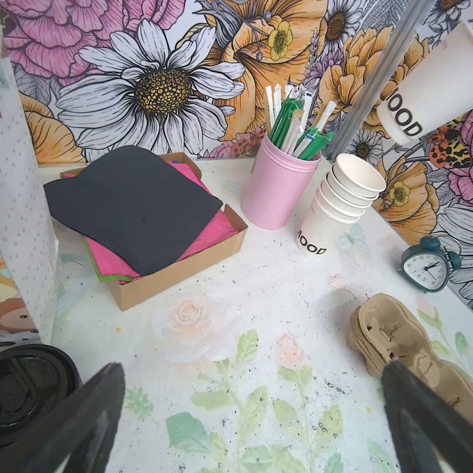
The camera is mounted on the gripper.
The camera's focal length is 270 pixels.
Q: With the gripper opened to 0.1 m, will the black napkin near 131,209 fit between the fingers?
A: No
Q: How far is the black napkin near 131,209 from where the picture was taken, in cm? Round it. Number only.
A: 37
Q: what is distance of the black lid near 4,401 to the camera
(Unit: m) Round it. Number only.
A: 0.21
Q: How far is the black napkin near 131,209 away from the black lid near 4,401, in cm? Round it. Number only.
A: 23
